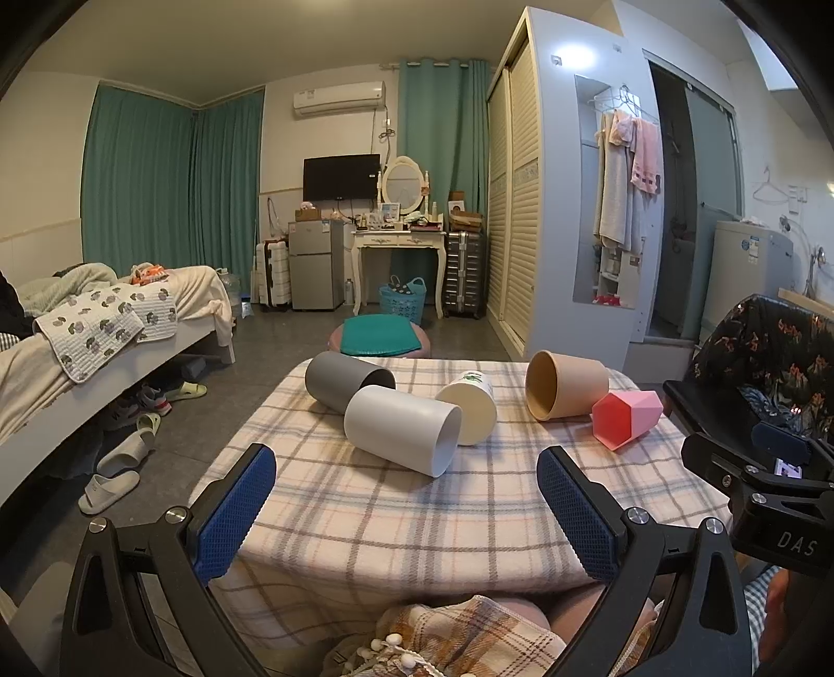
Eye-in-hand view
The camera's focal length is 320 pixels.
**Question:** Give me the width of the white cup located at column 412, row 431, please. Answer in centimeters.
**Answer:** About 6.4 cm

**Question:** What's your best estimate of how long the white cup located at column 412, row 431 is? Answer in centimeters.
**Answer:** About 11.6 cm

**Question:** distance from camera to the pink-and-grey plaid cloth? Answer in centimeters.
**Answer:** About 22.6 cm

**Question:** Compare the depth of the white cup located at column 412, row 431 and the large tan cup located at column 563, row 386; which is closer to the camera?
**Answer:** The white cup

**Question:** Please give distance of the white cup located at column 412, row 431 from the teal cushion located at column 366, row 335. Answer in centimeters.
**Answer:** About 54.9 cm

